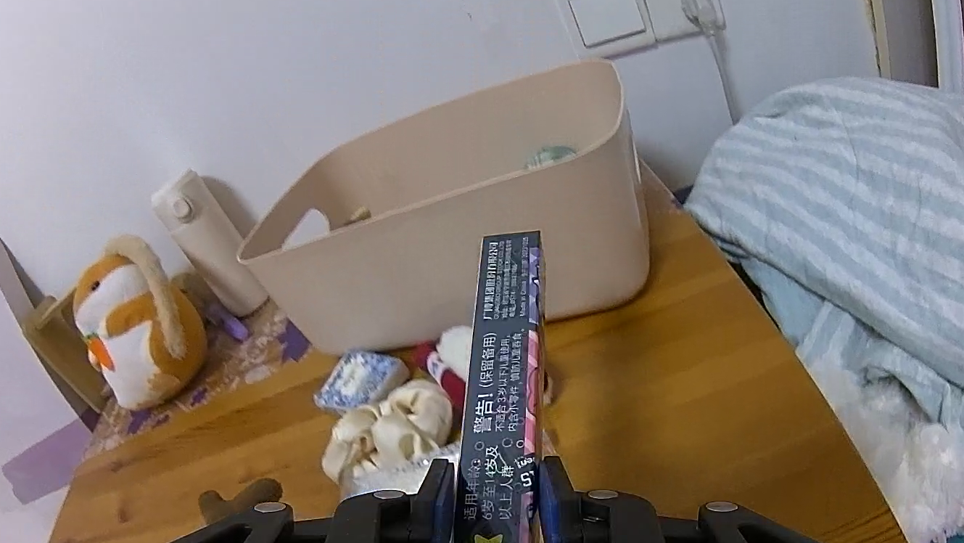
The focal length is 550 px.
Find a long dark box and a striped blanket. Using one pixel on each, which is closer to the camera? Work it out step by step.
Long dark box: at (504, 390), depth: about 14.7 cm
Striped blanket: at (899, 245), depth: about 27.7 cm
Depths: 14.7 < 27.7
Closer to the camera: long dark box
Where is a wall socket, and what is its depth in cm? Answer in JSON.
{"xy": [674, 6], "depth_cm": 45.6}
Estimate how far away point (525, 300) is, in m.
0.17
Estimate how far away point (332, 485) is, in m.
0.34
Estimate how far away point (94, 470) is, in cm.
49.4
